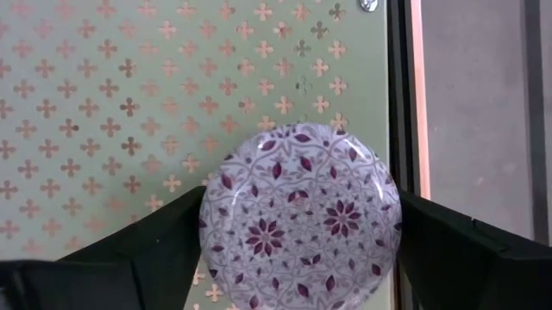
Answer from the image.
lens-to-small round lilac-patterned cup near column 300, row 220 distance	8 cm
